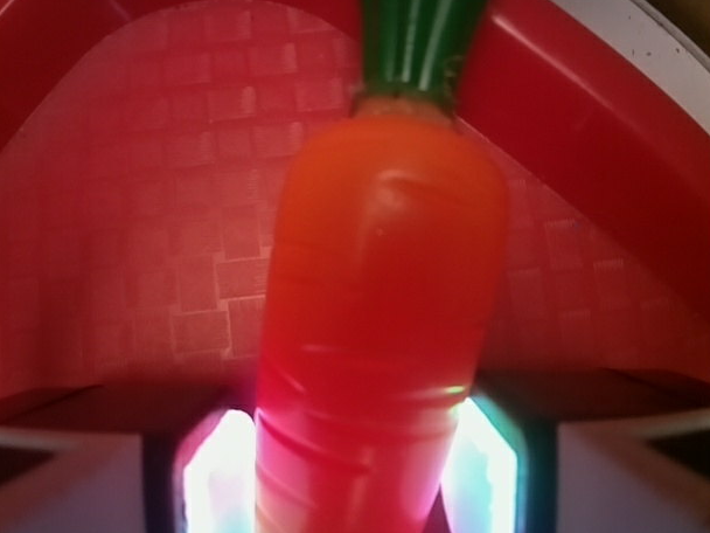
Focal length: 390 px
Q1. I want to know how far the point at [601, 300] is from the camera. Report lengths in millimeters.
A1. The camera is 72 millimeters from the point at [601, 300].

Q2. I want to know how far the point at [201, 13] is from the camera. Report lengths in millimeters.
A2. The camera is 76 millimeters from the point at [201, 13].

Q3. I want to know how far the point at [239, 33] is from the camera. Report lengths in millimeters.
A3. The camera is 76 millimeters from the point at [239, 33].

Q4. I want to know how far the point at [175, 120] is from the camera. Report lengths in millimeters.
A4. The camera is 73 millimeters from the point at [175, 120].

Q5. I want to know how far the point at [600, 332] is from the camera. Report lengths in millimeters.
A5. The camera is 71 millimeters from the point at [600, 332].

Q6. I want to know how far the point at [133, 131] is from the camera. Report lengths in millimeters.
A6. The camera is 72 millimeters from the point at [133, 131].

